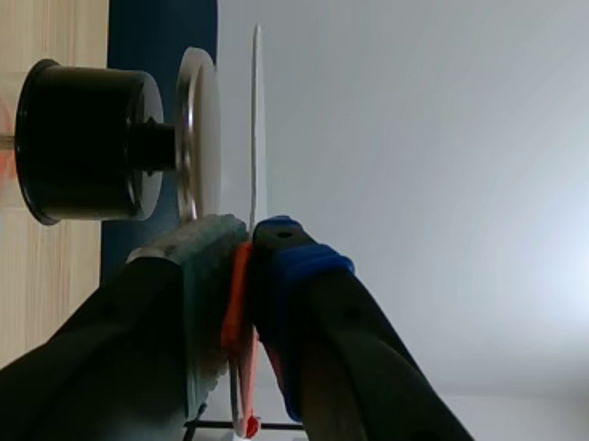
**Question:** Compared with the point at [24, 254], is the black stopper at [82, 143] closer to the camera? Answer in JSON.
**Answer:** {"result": true}

